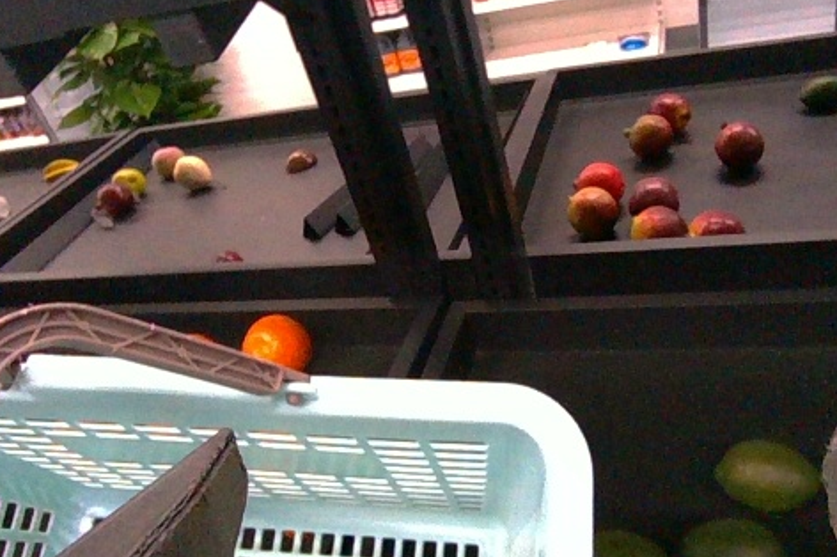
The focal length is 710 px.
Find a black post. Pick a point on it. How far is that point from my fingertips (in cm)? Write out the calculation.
Where the fingertips would meet: pixel (515, 447), depth ≈ 10.0 cm
Black post: pixel (437, 4), depth ≈ 73.7 cm
Ahead = object depth - fingertip depth = 73.7 - 10.0 = 63.7 cm
Right of the fingertips ≈ -3.2 cm
Down from the fingertips ≈ -32.0 cm
Total distance = sqrt(ahead^2 + right^2 + down^2) = sqrt(63.7^2 + (-3.2)^2 + (-32.0)^2) = 71.4 cm
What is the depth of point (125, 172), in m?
1.665
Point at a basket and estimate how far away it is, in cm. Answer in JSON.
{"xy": [414, 554], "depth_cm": 47.6}
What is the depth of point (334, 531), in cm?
48.1
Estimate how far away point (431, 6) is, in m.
0.740
